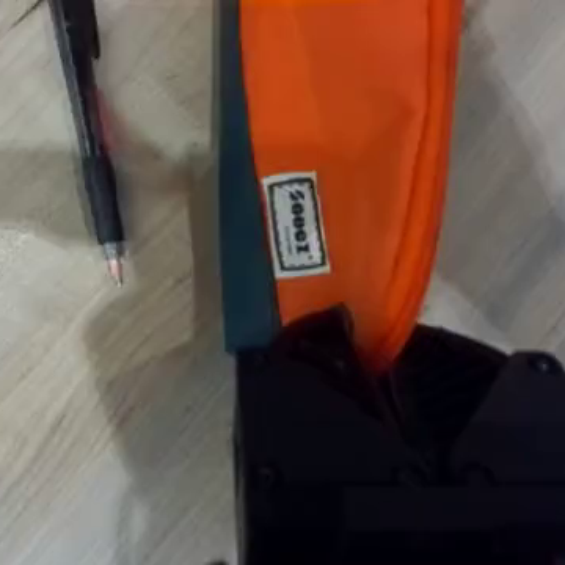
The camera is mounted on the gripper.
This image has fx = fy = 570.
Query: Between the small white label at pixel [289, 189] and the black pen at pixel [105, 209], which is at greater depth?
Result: the black pen
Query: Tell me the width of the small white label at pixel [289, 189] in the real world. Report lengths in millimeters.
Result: 18 millimeters
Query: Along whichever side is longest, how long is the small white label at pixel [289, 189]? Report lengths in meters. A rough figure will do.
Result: 0.03 meters
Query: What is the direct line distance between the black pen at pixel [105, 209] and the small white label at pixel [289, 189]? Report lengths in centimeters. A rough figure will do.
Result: 7 centimeters
